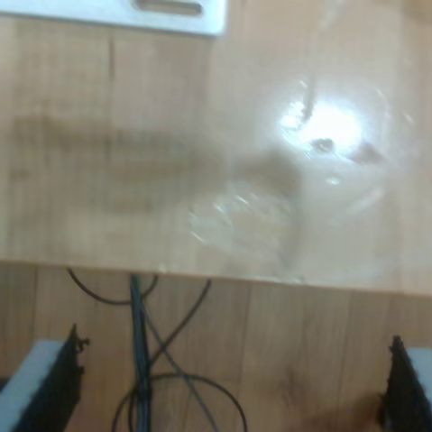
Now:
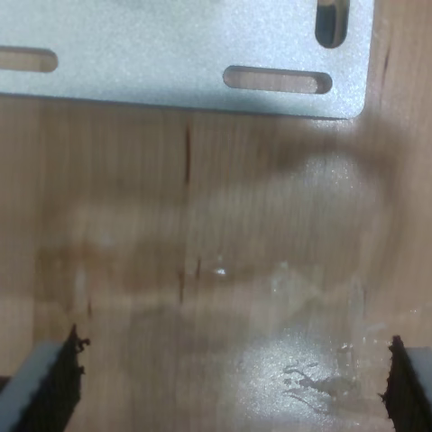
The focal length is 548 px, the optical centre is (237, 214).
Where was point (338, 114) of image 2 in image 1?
[208, 29]
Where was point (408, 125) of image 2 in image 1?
[258, 41]
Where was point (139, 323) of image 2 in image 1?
[80, 171]
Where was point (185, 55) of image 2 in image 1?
out of view
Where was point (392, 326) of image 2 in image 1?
[252, 180]
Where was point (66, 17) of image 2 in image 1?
out of view
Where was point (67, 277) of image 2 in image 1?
[32, 137]
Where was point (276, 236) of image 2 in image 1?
[172, 115]
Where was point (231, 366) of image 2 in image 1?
[143, 204]
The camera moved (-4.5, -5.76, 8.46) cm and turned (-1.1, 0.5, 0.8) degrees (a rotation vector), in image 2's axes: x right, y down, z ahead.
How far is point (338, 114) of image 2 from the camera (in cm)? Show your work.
Match in image 1: (208, 29)
Lens distortion: small
With the camera's turn undone = (208, 29) rotated by (1.1, -0.5, -0.8) degrees = (200, 18)
Disparity in x = 200 - 338 = -138 px
Pixels from centre = 200 - 237 = -37 px
Depth = (focal length * move right - pixels from centre * move ahead) / disparity = (548 * (-4.5) - (-37) * 8.46) / (-138) = (-2466 - (-313.02)) / (-138) = -2152.98 / (-138) = 15.6 cm
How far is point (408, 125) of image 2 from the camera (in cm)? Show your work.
Match in image 1: (258, 41)
Lens distortion: small
With the camera's turn undone = (258, 41) rotated by (1.1, -0.5, -0.8) degrees = (251, 29)
Disparity in x = 251 - 408 = -157 px
Pixels from centre = 251 - 237 = 14 px
Depth = (focal length * move right - pixels from centre * move ahead) / disparity = (548 * (-4.5) - 14 * 8.46) / (-157) = (-2466 - 118.44) / (-157) = -2584.44 / (-157) = 16.5 cm
